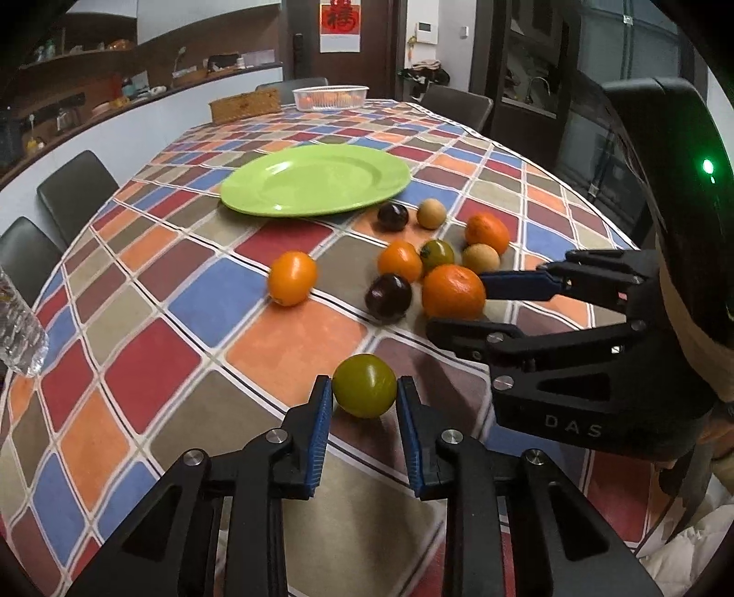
Give the depth of pixel (179, 365) relative to the camera.
Options: 21.9 cm | 10.1 cm | 14.8 cm
14.8 cm
How far is pixel (383, 147) located from pixel (147, 356)?
Options: 25.2 cm | 45.5 cm
45.5 cm
Pixel (273, 472) and pixel (160, 273): which of them is farther from the lens?
Options: pixel (273, 472) | pixel (160, 273)
pixel (160, 273)
Pixel (207, 194): less than 14 cm from camera?
Options: No | Yes
No
Could you estimate how far pixel (147, 356) is from the camera?
Options: 8.3 cm | 15.1 cm
15.1 cm
Could you check if pixel (344, 103) is closer to the camera than 40 cm?
Options: No | Yes
No
